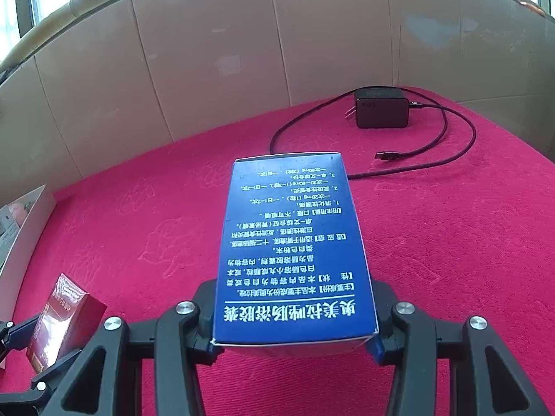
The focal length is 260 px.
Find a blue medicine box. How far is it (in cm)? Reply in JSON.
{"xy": [294, 292], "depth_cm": 7.4}
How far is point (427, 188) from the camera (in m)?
0.213
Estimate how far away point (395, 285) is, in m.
0.149
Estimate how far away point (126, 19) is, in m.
0.244
